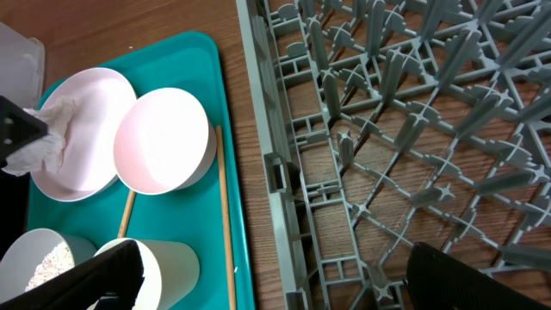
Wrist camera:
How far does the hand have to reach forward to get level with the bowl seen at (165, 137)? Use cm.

24.8 cm

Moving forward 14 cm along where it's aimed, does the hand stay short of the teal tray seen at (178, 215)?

yes

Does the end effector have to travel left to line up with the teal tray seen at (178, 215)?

yes

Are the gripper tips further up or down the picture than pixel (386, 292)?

up

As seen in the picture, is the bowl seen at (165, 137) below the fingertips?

no

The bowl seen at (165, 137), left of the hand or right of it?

left

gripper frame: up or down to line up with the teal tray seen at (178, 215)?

down

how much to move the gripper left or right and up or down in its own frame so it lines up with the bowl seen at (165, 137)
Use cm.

left 13.4 cm, then down 5.3 cm

